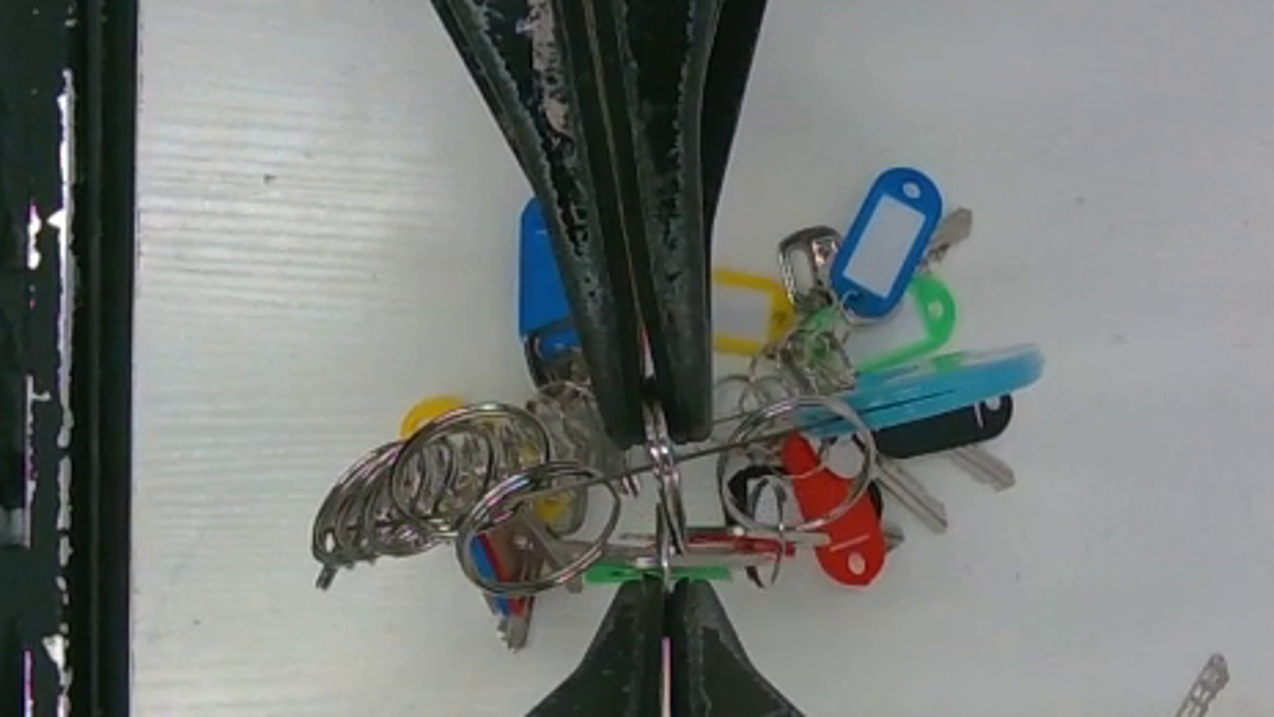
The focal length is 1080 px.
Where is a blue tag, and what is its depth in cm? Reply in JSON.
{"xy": [882, 254], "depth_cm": 30.1}
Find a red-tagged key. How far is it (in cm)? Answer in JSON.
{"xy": [852, 559], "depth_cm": 30.3}
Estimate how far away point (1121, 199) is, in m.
0.325
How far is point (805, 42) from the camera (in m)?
0.307
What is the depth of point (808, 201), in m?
0.307
